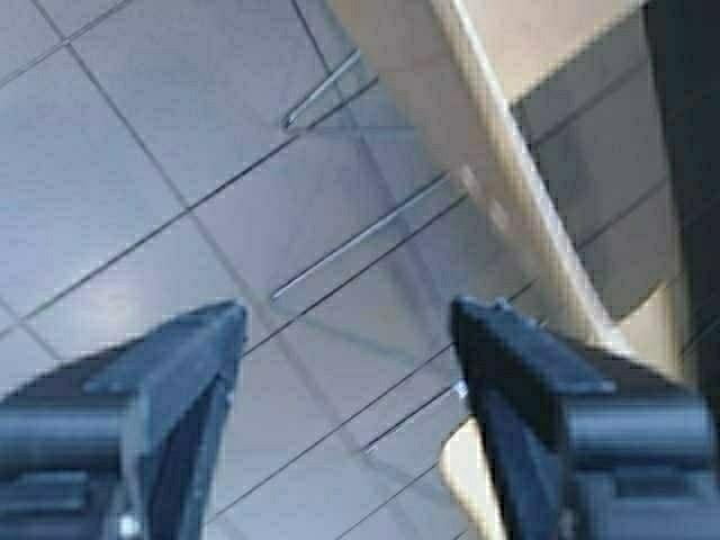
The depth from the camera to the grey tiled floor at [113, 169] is 103.3 centimeters.
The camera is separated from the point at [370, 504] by 147.2 centimeters.
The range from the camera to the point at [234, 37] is 102.6 centimeters.
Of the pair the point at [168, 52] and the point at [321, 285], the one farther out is the point at [321, 285].
